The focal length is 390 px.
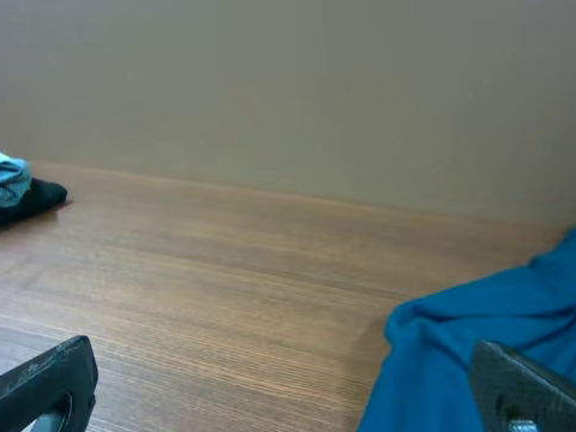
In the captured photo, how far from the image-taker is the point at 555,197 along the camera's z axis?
1.800ft

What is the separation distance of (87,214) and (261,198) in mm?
256

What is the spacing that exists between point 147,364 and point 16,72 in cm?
63.3

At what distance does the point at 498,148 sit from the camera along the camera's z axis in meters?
0.537

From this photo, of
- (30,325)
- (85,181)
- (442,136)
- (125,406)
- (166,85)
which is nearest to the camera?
(125,406)

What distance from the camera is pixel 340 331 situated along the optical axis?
36.6 centimetres

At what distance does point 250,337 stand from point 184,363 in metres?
0.061

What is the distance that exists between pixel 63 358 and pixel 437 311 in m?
0.349

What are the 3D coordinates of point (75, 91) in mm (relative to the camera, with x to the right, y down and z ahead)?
(-367, -214, 669)

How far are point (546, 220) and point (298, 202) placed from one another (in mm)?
370

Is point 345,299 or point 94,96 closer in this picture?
point 345,299

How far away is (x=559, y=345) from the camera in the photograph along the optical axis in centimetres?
33.0

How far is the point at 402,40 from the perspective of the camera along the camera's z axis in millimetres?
505

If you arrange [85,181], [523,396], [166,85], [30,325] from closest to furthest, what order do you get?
[523,396] → [30,325] → [166,85] → [85,181]

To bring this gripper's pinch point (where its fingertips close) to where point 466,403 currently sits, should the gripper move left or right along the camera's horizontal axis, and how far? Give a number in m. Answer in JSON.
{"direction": "right", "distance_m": 0.122}

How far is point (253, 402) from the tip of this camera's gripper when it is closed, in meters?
0.228

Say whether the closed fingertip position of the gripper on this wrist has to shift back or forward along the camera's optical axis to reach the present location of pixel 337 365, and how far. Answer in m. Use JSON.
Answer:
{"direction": "forward", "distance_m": 0.234}

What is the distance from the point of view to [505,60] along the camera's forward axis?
48.7cm

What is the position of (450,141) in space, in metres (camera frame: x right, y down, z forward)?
(0.231, -0.107, 0.549)

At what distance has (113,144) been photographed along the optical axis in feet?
2.296

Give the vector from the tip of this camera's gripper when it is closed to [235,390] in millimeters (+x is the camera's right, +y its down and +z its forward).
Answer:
(-41, 102, 209)

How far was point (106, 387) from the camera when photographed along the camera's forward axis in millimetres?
302

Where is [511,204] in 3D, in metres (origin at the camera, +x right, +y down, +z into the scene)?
(0.331, -0.017, 0.569)

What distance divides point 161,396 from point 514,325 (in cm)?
30.7

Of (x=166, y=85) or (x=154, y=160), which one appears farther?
(x=154, y=160)

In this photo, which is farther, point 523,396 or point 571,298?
point 571,298

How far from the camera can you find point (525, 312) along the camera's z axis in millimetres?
365
